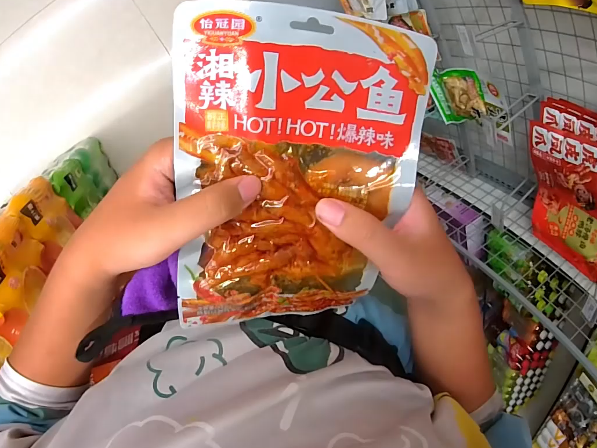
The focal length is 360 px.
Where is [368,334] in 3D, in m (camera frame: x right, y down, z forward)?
(0.064, 0.093, 0.296)

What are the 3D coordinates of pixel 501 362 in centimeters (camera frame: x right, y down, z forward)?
(87.5, 52.2, 122.7)

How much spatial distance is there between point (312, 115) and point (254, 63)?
45 mm

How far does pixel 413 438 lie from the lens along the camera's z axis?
0.647ft

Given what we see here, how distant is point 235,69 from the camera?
17.9 cm

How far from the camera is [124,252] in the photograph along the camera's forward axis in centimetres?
18.6

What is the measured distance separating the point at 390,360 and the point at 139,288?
22.0 cm

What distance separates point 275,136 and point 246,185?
0.108ft

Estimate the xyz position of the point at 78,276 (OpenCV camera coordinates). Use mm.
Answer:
(-142, 32, 198)

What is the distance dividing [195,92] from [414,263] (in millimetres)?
167

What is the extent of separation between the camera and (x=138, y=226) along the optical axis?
18.3 cm

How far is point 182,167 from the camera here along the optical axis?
201 mm

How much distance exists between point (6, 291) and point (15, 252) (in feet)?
0.256

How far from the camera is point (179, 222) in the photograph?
18.1cm

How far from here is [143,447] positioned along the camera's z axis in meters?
0.162

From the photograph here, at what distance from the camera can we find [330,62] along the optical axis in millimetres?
186

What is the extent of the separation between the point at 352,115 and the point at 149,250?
14.1cm

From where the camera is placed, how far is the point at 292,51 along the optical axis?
178mm

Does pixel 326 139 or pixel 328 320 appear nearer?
pixel 326 139
